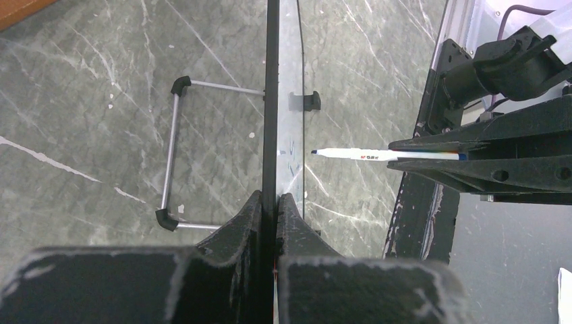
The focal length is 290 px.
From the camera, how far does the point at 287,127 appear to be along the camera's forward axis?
15.0 centimetres

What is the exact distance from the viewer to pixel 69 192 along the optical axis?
255 mm

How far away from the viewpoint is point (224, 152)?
32.0cm

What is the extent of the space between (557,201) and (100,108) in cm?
38.3

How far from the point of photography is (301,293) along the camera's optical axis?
0.032 metres

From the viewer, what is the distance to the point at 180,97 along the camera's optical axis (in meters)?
0.312

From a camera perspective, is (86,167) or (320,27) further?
(320,27)

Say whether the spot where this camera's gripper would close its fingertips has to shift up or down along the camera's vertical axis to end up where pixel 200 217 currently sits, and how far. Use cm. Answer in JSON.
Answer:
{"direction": "down", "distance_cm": 3.7}

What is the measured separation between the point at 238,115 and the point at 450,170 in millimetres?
222

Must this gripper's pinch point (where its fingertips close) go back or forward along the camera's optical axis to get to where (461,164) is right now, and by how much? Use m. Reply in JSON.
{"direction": "forward", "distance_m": 0.069}

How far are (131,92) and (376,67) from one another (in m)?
0.339

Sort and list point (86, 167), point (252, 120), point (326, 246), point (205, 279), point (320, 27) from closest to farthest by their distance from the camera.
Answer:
point (205, 279), point (326, 246), point (86, 167), point (252, 120), point (320, 27)

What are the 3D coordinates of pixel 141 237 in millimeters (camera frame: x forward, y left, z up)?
(272, 135, -69)

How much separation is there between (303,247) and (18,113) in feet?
0.983

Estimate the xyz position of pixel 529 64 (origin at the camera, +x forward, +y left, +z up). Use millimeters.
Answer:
(367, -312, 127)

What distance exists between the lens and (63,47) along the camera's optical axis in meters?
0.274

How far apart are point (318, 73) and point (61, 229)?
1.084ft

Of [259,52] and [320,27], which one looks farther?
[320,27]

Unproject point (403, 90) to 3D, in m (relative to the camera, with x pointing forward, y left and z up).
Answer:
(0.457, -0.186, 0.115)

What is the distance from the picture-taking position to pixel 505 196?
0.772 ft

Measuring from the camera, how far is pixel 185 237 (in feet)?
0.945

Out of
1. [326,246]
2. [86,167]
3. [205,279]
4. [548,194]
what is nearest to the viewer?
[205,279]

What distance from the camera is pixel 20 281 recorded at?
33mm

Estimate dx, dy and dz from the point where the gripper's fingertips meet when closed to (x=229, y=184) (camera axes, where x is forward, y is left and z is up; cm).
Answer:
(16.7, 5.5, -0.5)

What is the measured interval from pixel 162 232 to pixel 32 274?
269mm

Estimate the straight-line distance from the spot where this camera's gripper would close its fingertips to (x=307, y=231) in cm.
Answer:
5.7
